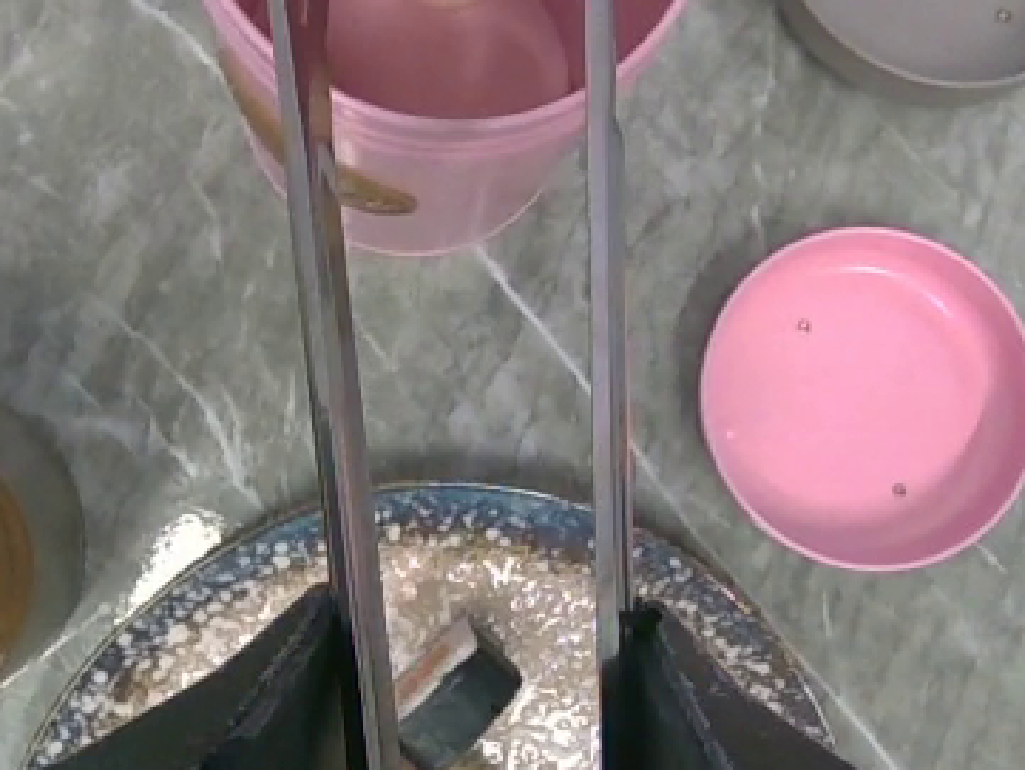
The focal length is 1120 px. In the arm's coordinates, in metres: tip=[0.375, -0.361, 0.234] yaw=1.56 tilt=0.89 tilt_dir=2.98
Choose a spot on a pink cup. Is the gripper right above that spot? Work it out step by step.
Pink cup: pixel (484, 66)
Spot straight below the gripper: (411, 538)
Offset right in the picture ≈ 0.022 m
Offset up in the picture ≈ 0.151 m
Picture right, in the arm's axes = (cos(yaw), sin(yaw)) = (cos(1.56), sin(1.56)) = (0.011, 1.000)
Picture up, in the arm's axes = (-sin(yaw), cos(yaw)) = (-1.000, 0.011)
Move = offset right × picture right + offset up × picture up = 0.022 × (0.011, 1.000) + 0.151 × (-1.000, 0.011) = (-0.151, 0.024) m
New position = tip + move = (0.375, -0.361) + (-0.151, 0.024) = (0.224, -0.337) m
Distance to move = √((-0.151)² + 0.024²) = 0.153 m
Lined up (within 0.02 m)? 0.153 ≥ 0.02, so no
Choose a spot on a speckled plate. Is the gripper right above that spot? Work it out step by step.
Speckled plate: pixel (498, 555)
Spot straight below the gripper: (411, 538)
Offset right in the picture ≈ 0.028 m
Offset up in the picture ≈ -0.006 m
Picture right, in the arm's axes = (cos(yaw), sin(yaw)) = (cos(1.56), sin(1.56)) = (0.011, 1.000)
Picture up, in the arm's axes = (-sin(yaw), cos(yaw)) = (-1.000, 0.011)
Move = offset right × picture right + offset up × picture up = 0.028 × (0.011, 1.000) + (-0.006) × (-1.000, 0.011) = (0.006, 0.028) m
New position = tip + move = (0.375, -0.361) + (0.006, 0.028) = (0.381, -0.333) m
Distance to move = √(0.006² + 0.028²) = 0.029 m
Lined up (within 0.02 m)? 0.029 ≥ 0.02, so no
